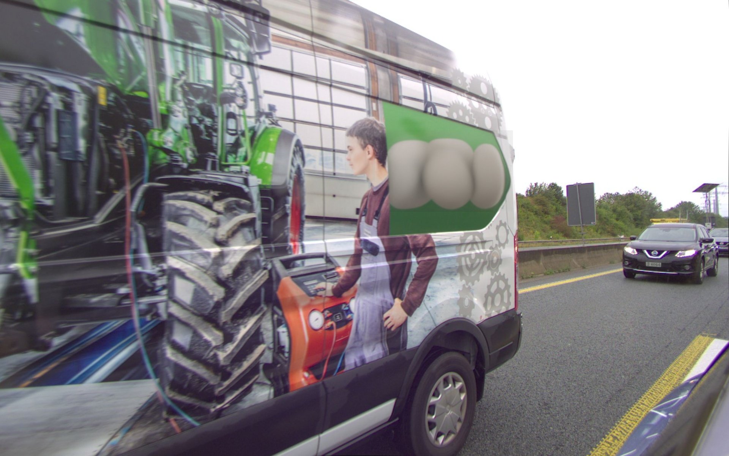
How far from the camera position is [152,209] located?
1248 millimetres

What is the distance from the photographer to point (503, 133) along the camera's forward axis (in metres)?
2.94

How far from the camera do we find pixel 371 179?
1987mm

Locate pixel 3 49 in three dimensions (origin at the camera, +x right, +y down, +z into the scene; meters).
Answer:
(-1.00, -0.47, 1.06)

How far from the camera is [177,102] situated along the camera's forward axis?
54.0 inches

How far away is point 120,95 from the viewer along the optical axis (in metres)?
1.21

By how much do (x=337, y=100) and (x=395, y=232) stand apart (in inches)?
28.1

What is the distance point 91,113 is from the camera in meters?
1.14

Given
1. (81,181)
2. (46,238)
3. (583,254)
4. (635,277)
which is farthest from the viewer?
(583,254)

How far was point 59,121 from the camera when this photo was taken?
3.64 ft

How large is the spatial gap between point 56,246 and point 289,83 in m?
0.94

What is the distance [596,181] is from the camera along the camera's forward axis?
59.6 feet

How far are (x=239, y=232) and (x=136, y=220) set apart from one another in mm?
418

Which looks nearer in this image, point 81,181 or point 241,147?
point 81,181

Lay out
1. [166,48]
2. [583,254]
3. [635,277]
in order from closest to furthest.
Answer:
[166,48], [635,277], [583,254]

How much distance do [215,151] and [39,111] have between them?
1.71ft

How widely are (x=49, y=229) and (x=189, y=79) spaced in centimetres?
62

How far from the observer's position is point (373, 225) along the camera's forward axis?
172 centimetres

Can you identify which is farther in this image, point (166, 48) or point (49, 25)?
point (166, 48)

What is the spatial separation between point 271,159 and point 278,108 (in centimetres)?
23

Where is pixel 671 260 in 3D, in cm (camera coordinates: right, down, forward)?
(852, 95, 1028)

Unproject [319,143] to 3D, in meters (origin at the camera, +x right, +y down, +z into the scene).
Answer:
(-0.19, -0.37, 1.81)

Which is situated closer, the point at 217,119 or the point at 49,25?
the point at 49,25
